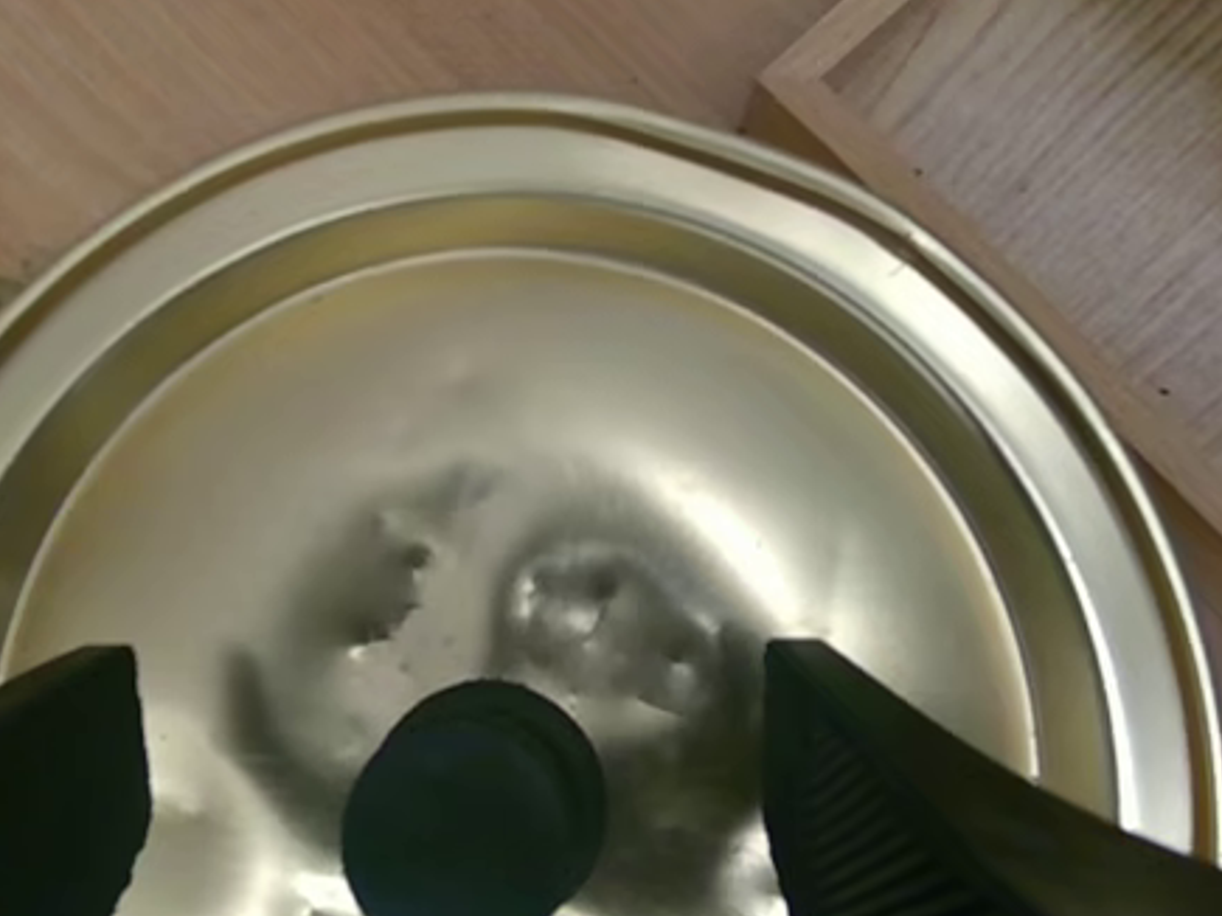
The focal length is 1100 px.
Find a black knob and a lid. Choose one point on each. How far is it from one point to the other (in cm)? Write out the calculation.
Black knob: at (470, 819), depth ≈ 10.6 cm
Lid: at (577, 450), depth ≈ 13.8 cm
Difference across the image ≈ 3.6 cm
Depth difference = 13.8 − 10.6 = 3.2 cm
Total distance = √(difference across the image² + depth difference²) = √(3.6² + 3.2²) = 4.8 cm
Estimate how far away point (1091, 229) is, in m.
0.202
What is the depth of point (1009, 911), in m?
0.063
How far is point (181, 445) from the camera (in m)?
0.143
